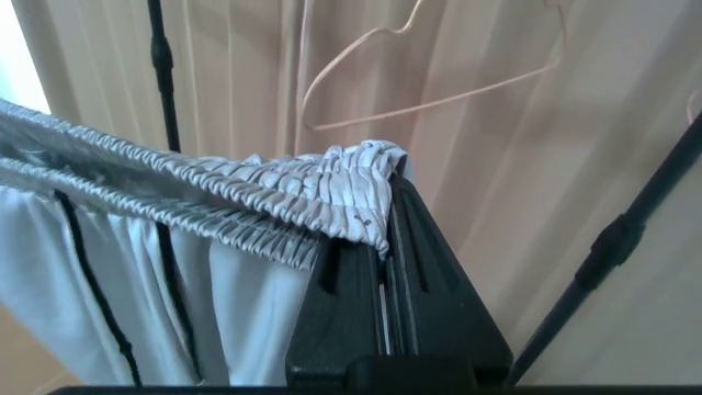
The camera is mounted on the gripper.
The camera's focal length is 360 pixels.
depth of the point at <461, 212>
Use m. 0.759 m
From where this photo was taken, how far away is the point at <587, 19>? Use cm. 52.3 cm
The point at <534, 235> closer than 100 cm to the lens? yes
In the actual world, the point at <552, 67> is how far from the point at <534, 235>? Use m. 0.331 m
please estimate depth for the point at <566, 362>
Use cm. 85.7 cm
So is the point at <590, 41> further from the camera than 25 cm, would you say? yes
